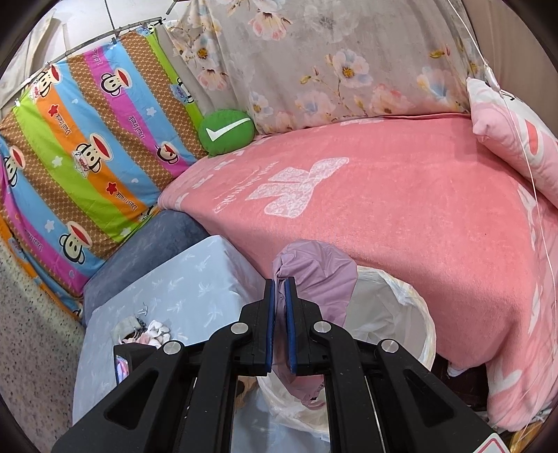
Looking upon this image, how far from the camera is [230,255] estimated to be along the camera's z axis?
0.539 m

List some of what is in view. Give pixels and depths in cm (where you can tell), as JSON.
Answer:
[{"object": "mauve garment", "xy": [314, 275], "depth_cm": 14.3}, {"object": "pink blanket", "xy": [401, 209], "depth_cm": 34.1}, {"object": "striped cartoon sheet", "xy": [80, 146]}, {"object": "flowered curtain", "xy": [314, 62], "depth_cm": 68.0}]

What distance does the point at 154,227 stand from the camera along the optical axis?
96.1 centimetres

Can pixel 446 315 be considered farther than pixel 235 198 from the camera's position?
No

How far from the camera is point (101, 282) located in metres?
0.724

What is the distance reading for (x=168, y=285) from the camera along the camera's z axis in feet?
1.671

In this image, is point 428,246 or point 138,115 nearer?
point 428,246

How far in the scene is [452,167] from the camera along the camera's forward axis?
34.9cm

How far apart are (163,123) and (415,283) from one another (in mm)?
1353

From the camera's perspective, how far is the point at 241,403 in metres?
0.227

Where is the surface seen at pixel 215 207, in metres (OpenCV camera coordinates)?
(-0.202, -0.084, 0.651)

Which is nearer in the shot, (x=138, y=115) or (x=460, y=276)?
(x=460, y=276)

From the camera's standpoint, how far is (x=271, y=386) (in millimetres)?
229

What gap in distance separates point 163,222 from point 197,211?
0.331 m

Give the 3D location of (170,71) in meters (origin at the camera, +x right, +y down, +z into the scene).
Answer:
(-0.675, -0.997, 0.909)

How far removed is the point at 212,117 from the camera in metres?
1.177

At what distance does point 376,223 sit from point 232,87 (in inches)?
46.16

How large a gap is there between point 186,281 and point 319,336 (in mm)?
498
